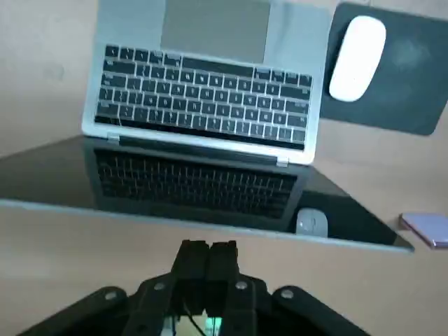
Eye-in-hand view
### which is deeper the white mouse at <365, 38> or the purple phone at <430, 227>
purple phone

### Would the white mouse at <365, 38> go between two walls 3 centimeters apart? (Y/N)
N.

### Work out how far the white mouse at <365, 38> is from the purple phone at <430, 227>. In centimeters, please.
32.2

